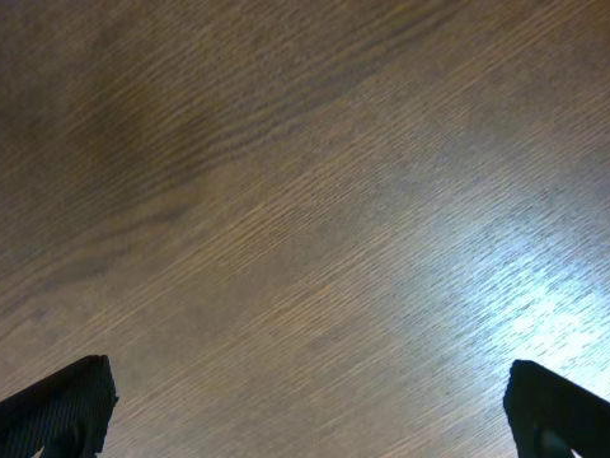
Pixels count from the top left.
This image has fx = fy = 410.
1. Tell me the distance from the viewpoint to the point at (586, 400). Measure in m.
0.071
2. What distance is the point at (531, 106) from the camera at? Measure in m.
0.210
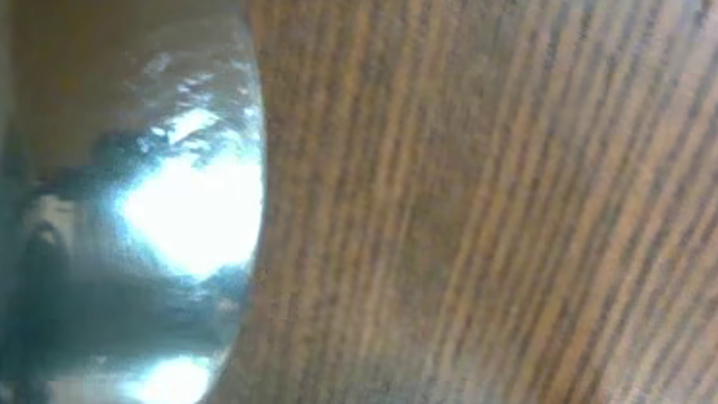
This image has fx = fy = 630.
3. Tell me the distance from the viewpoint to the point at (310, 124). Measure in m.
0.073
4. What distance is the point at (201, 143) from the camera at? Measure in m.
0.070
